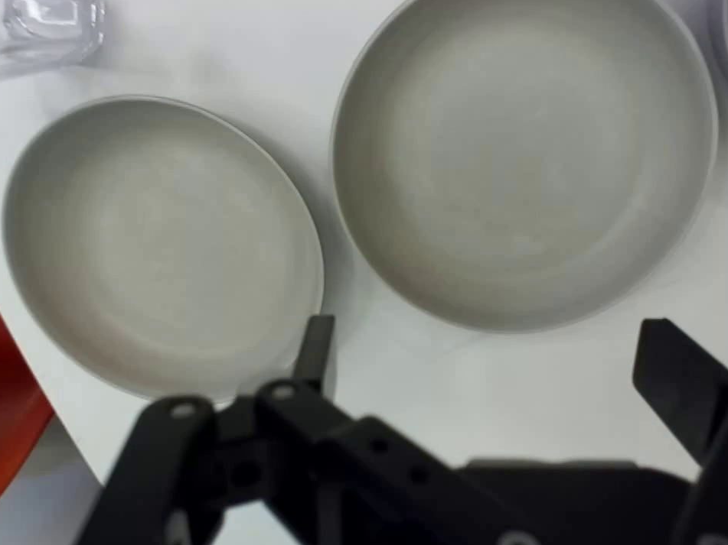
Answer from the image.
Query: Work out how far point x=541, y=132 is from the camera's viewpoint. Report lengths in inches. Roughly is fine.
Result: roughly 14in
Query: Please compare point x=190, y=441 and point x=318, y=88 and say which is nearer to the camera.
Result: point x=190, y=441
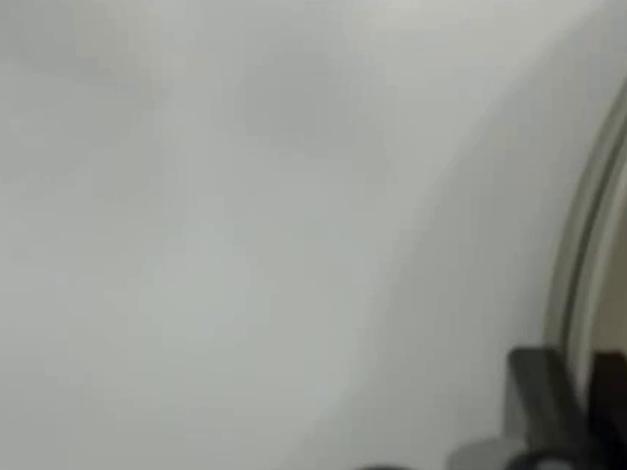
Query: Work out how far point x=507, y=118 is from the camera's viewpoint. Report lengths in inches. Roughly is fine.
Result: roughly 9in
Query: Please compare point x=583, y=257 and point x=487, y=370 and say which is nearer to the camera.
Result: point x=583, y=257
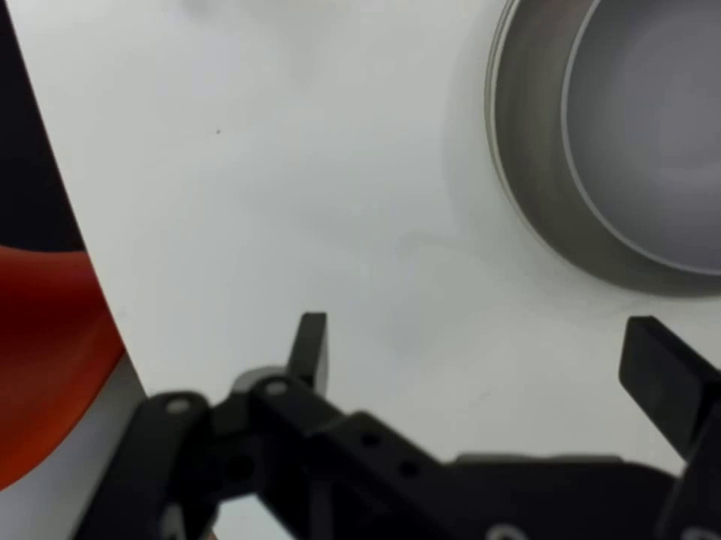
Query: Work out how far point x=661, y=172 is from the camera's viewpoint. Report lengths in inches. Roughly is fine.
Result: roughly 13in
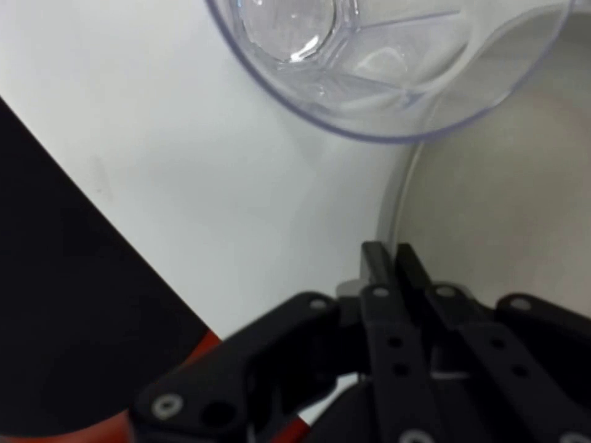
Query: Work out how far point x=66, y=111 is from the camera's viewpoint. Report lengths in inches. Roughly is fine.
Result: roughly 9in
